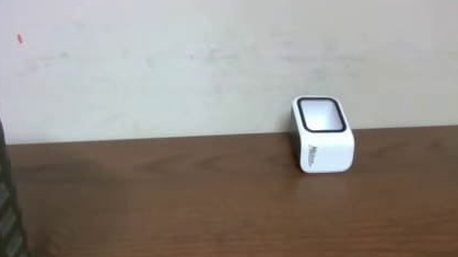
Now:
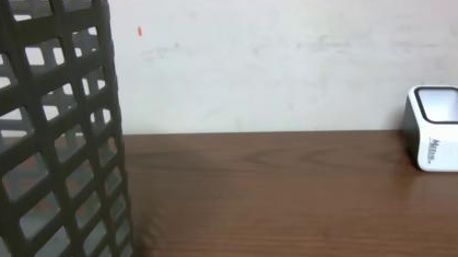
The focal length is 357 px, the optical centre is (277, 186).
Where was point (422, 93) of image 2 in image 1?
[303, 103]
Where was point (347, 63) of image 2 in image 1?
[238, 74]
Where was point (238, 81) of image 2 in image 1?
[133, 89]
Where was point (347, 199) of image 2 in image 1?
[239, 204]
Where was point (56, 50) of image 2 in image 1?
out of view
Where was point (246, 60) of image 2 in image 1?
[140, 70]
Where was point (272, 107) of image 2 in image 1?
[170, 114]
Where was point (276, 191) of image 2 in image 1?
[174, 201]
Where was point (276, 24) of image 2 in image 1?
[167, 36]
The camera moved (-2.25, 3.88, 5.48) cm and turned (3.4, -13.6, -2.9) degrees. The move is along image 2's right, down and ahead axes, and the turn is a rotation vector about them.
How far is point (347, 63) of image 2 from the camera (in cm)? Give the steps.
In image 1: (238, 74)
Lens distortion: small
Without the rotation = (238, 74) rotated by (-3.4, 13.6, 2.9) degrees = (328, 97)
Shift in y = 97 - 63 = 34 px
Pixels from centre = 97 - 186 = -89 px
Depth = (focal length * move down - pixels from centre * move ahead) / shift = (357 * 3.88 - (-89) * 5.48) / 34 = (1385.16 - (-487.72)) / 34 = 1872.88 / 34 = 55.1 cm
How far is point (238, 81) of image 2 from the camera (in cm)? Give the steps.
In image 1: (133, 89)
Lens distortion: small
Without the rotation = (133, 89) rotated by (-3.4, 13.6, 2.9) degrees = (230, 112)
Shift in y = 112 - 81 = 31 px
Pixels from centre = 112 - 186 = -74 px
Depth = (focal length * move down - pixels from centre * move ahead) / shift = (357 * 3.88 - (-74) * 5.48) / 31 = (1385.16 - (-405.52)) / 31 = 1790.68 / 31 = 57.8 cm
